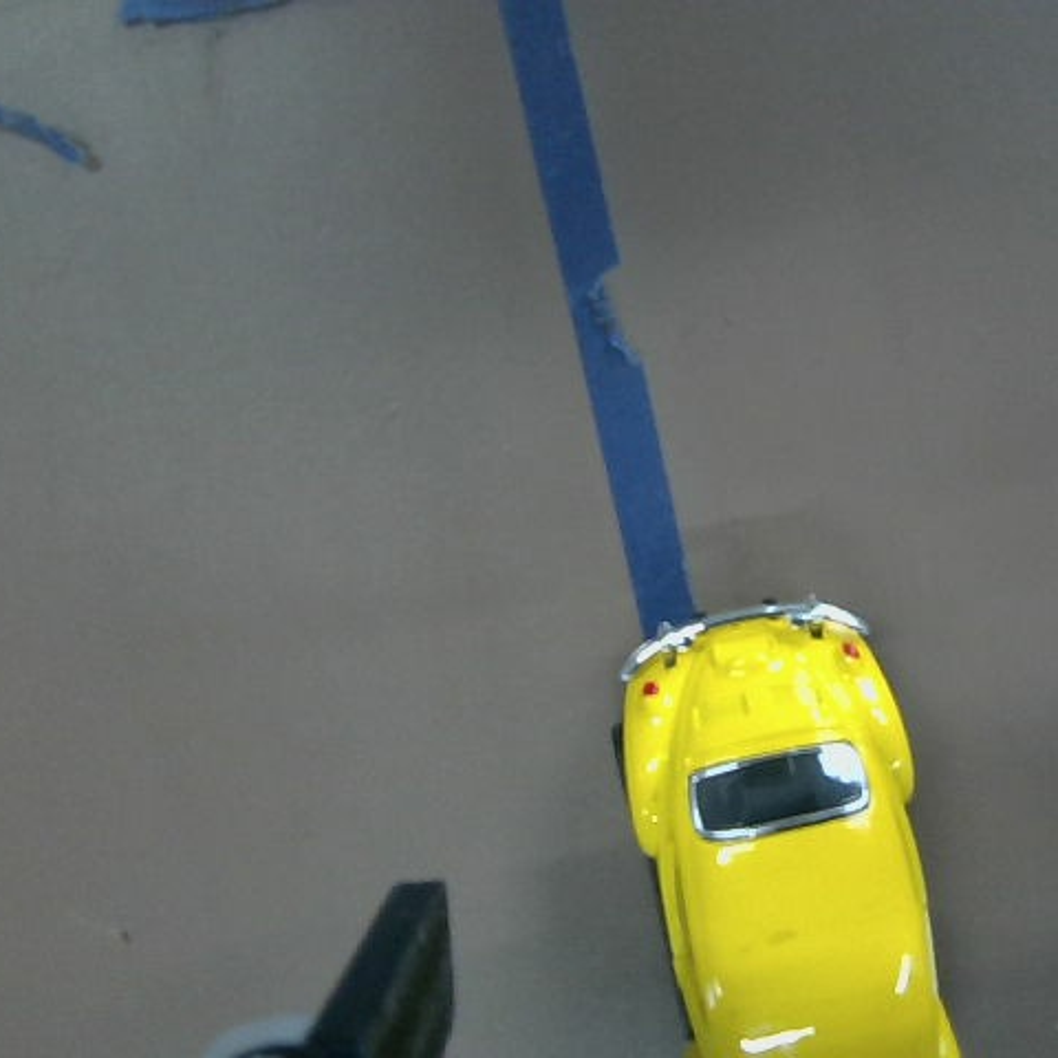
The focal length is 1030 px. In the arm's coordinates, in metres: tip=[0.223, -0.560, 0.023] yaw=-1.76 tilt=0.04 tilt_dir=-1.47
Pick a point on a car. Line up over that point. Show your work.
Car: at (765, 743)
Spot straight below the gripper: (754, 898)
Error right in the picture ≈ 0.002 m
Error up in the picture ≈ 0.024 m
Picture right, in the arm's axes = (cos(yaw), sin(yaw)) = (cos(-1.76), sin(-1.76)) = (-0.188, -0.982)
Picture up, in the arm's axes = (-sin(yaw), cos(yaw)) = (0.982, -0.188)
Move = error right · picture right + error up · picture up = 0.002 · (-0.188, -0.982) + 0.024 · (0.982, -0.188) = (0.023, -0.006) m
New position = tip + move = (0.223, -0.560) + (0.023, -0.006) = (0.246, -0.566) m
Length of the move = √(0.023² + (-0.006)²) = 0.024 m
Lined up to begin with (within 0.02 m)? 0.024 ≥ 0.02, so no
